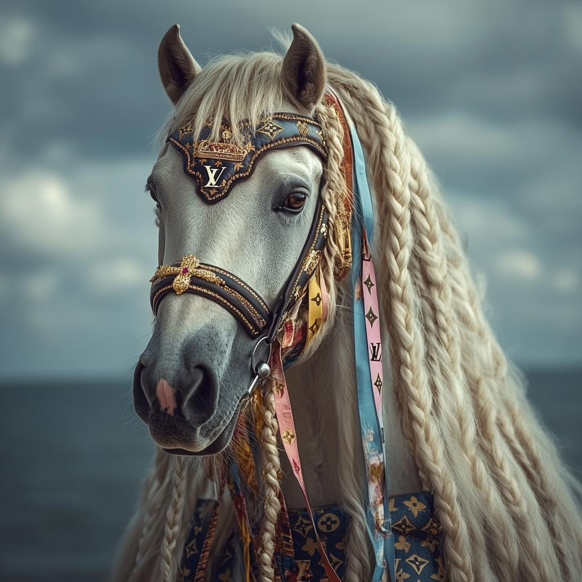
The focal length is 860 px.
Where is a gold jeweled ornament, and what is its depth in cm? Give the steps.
Location: (186, 273)
Edge pixels: (153, 274), (223, 281)
Span in the image = √((223 - 153)² + (281 - 274)²) = 70 px
Actual span ≈ 11.1 cm
Depth = focal length × actual span / span in the image = 860 × 11.1 / 70 = 136.4 cm
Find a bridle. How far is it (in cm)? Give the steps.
Location: (215, 192)
Edge pixels: (247, 124), (247, 392)
Span in the image = 392 - 124 = 268 px
Actual span ≈ 44.5 cm
Depth = focal length × actual span / span in the image = 860 × 44.5 / 268 = 142.8 cm
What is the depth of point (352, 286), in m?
1.563
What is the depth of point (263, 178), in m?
1.442
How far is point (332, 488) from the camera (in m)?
1.520
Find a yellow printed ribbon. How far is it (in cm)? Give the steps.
Location: (314, 307)
Edge pixels: (308, 345), (317, 269)
Span in the image = √((317 - 308)² + (345 - 269)²) = 77 px
Actual span ≈ 13.3 cm
Depth = focal length × actual span / span in the image = 860 × 13.3 / 77 = 148.5 cm
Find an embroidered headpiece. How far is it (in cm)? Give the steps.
Location: (240, 157)
Edge pixels: (184, 165), (320, 128)
Span in the image = √((320 - 184)² + (165 - 128)²) = 141 px
Actual span ≈ 23.8 cm
Depth = focal length × actual span / span in the image = 860 × 23.8 / 141 = 145.2 cm
